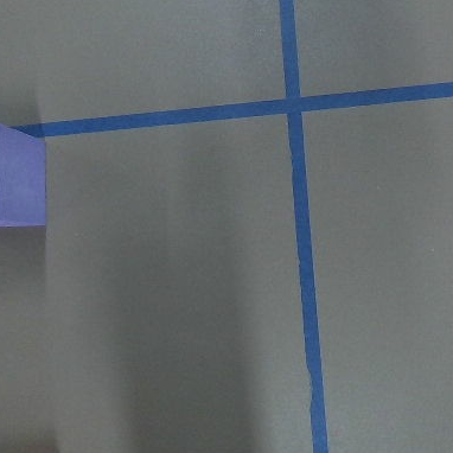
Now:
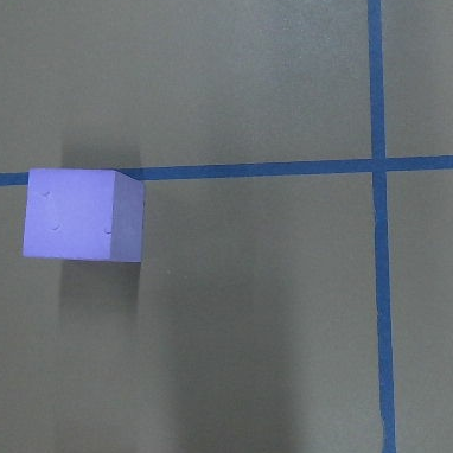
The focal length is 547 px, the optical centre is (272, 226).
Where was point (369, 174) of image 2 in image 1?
[284, 116]
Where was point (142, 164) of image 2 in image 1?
[41, 119]
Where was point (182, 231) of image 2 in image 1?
[88, 189]
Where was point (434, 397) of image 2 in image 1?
[362, 346]
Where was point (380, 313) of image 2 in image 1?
[302, 263]
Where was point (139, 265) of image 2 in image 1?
[44, 228]
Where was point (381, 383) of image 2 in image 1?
[306, 336]
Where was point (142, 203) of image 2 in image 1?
[44, 161]
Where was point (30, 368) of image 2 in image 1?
out of view
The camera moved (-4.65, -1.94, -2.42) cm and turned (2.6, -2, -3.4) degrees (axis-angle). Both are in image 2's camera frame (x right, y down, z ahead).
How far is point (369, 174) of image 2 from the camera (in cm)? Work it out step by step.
Match in image 1: (284, 116)
Lens distortion: small
Without the rotation = (284, 116) rotated by (-2.6, 2, 3.4) degrees = (309, 143)
Shift in x = 309 - 369 = -60 px
Pixels from centre = 309 - 272 = 37 px
Depth = (focal length * move right - pixels from centre * move ahead) / shift = (547 * (-4.65) - 37 * (-2.42)) / (-60) = (-2543.55 - (-89.54)) / (-60) = -2454.01 / (-60) = 40.9 cm
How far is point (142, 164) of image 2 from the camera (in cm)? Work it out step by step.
Match in image 1: (41, 119)
Lens distortion: small
Without the rotation = (41, 119) rotated by (-2.6, 2, 3.4) degrees = (71, 133)
Shift in x = 71 - 142 = -71 px
Pixels from centre = 71 - 272 = -201 px
Depth = (focal length * move right - pixels from centre * move ahead) / shift = (547 * (-4.65) - (-201) * (-2.42)) / (-71) = (-2543.55 - 486.42) / (-71) = -3029.97 / (-71) = 42.7 cm
